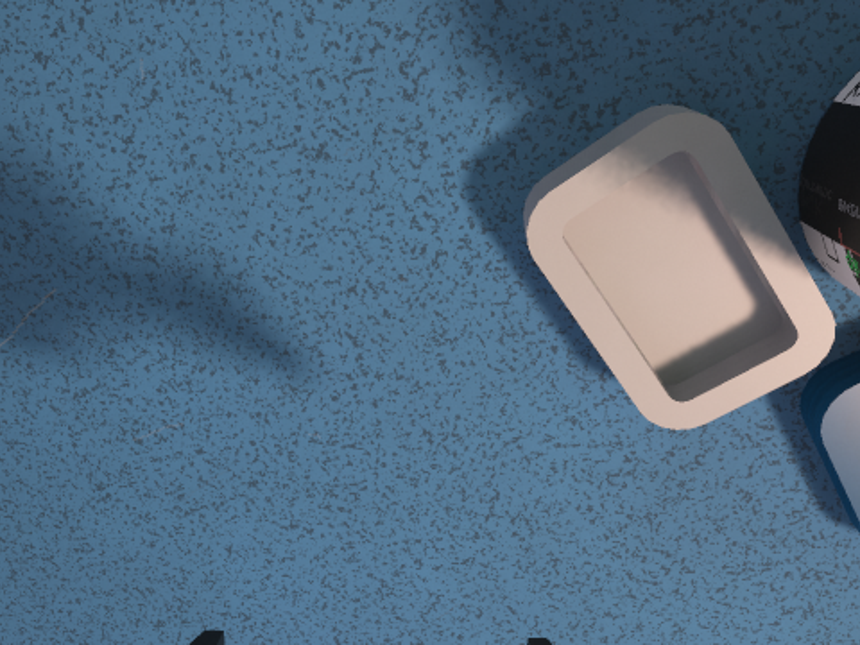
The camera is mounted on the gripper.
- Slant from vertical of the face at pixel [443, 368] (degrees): 90
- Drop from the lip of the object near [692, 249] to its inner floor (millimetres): 10
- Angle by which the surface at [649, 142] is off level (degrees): 0
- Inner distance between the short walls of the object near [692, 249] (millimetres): 63
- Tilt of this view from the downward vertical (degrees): 24
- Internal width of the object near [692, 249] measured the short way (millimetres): 36
